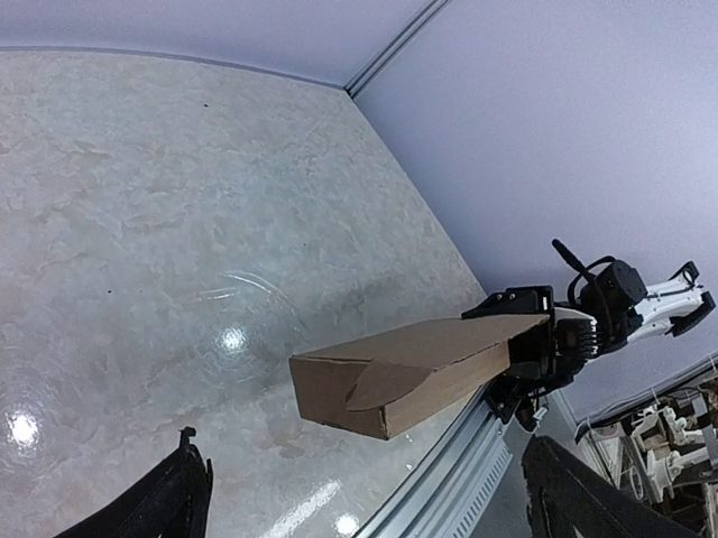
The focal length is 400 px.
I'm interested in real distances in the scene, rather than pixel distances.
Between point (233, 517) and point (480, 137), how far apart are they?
32.70 inches

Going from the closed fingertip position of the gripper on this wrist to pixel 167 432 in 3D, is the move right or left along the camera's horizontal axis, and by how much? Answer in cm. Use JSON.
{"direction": "left", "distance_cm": 16.0}

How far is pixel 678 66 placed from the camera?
1.731ft

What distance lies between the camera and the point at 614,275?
1.264 ft

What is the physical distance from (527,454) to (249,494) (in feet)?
0.946

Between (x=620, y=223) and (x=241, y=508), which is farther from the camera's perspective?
(x=620, y=223)

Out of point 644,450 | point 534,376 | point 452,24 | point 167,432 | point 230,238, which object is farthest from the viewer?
point 644,450

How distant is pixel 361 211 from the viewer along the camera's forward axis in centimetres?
66.0

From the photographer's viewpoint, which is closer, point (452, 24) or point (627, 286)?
point (627, 286)

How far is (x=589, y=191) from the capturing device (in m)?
0.703

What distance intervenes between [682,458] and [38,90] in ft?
6.284

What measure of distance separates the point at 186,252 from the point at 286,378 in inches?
6.58

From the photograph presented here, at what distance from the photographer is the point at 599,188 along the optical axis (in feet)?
2.263

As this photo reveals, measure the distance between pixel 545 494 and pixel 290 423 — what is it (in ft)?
1.059

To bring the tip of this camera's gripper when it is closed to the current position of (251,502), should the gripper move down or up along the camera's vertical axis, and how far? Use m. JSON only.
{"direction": "down", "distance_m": 0.151}

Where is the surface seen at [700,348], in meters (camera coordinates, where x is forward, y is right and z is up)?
(0.608, 0.720, -0.165)

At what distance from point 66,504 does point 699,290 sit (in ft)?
2.603

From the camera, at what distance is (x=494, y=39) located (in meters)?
0.746

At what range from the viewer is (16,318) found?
0.769ft

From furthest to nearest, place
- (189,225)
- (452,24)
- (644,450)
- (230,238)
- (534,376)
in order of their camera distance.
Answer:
(644,450) → (452,24) → (230,238) → (189,225) → (534,376)

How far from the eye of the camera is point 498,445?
1.850 ft

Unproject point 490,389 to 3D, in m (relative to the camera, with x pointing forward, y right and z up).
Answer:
(0.621, 0.219, -0.200)

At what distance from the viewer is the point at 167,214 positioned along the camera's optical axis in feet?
1.294

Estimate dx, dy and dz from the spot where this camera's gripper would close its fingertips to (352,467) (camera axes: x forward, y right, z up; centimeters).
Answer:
(28.9, -0.9, -15.8)

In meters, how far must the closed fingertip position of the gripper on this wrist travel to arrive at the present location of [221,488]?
0.261

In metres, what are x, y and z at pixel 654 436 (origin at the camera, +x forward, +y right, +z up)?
(1.124, 1.122, -0.634)
